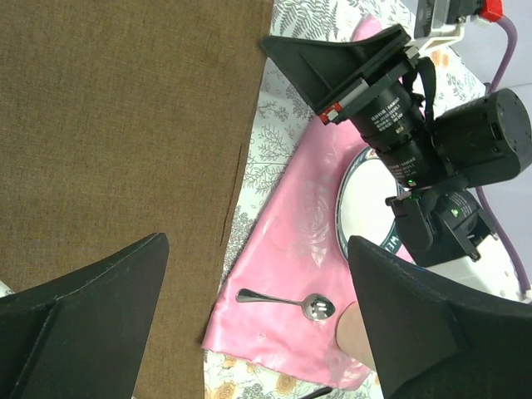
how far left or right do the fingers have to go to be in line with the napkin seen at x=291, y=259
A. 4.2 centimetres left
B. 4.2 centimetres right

B. 4.2 centimetres right

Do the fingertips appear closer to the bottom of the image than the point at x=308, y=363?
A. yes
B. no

B. no

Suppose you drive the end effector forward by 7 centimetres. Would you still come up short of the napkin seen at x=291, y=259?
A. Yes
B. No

A. Yes

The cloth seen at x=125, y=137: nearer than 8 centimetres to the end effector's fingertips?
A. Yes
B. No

B. No

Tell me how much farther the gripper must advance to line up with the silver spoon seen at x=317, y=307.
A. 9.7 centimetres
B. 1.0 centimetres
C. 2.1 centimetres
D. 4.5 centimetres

A. 9.7 centimetres

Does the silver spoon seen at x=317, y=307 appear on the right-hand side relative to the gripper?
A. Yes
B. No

A. Yes

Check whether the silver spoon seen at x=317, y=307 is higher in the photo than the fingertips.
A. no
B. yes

A. no

